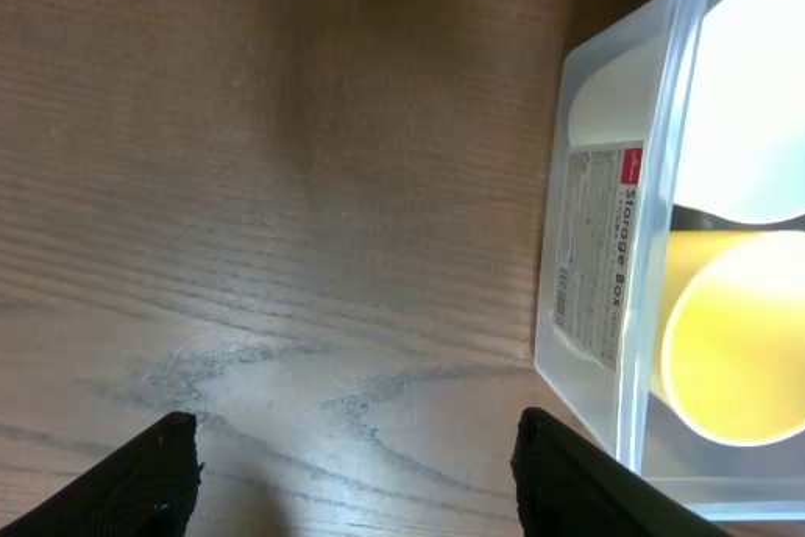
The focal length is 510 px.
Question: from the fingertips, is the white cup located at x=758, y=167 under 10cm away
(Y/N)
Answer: N

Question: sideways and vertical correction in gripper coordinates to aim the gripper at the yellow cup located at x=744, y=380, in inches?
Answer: right 6.2in, down 2.3in

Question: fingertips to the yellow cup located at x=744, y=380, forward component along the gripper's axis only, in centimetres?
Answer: 8.6cm

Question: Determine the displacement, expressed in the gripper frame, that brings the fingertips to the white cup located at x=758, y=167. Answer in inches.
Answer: right 5.6in, up 0.9in, forward 3.9in

